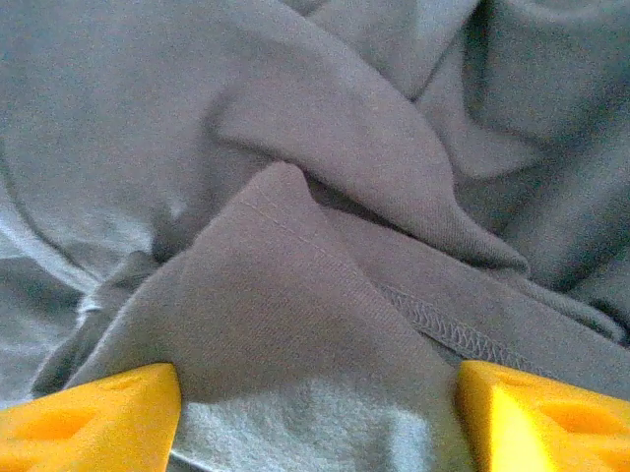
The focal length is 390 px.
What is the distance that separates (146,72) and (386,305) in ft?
0.320

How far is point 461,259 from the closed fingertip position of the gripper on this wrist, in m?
0.056

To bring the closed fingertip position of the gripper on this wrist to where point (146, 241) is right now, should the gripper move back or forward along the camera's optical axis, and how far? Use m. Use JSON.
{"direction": "forward", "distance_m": 0.020}

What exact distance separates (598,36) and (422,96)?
0.138 ft

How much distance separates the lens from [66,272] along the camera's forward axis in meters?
0.120

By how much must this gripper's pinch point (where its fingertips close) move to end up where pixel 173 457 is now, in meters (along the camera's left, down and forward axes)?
(0.037, 0.022, 0.007)

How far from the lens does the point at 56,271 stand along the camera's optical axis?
120 millimetres

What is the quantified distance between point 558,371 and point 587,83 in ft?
0.239

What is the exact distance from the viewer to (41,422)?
69mm

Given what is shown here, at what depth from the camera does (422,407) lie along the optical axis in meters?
0.080

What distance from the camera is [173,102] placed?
0.114 meters

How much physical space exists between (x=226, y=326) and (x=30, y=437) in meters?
0.038

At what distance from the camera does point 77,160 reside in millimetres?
110

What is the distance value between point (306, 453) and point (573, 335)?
0.068 meters

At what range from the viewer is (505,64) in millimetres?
104

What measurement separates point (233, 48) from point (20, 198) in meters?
0.074

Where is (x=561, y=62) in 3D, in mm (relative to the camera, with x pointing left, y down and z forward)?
(-64, -45, 98)

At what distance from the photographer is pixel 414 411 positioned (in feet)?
0.264

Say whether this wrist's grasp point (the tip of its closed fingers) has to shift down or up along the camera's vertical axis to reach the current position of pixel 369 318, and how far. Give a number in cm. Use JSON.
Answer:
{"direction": "up", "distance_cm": 1.8}

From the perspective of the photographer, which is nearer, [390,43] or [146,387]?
[146,387]

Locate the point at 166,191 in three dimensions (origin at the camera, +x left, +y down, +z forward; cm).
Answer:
(4.1, -1.3, 11.0)

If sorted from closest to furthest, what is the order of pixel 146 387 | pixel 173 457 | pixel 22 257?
1. pixel 146 387
2. pixel 173 457
3. pixel 22 257

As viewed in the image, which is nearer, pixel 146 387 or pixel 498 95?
pixel 146 387

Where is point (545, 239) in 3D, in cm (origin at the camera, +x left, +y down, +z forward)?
(-7.1, 0.1, 11.6)

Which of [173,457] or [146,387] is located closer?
[146,387]

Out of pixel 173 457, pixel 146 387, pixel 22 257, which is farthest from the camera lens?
pixel 22 257

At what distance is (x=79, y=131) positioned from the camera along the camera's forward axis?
0.367ft
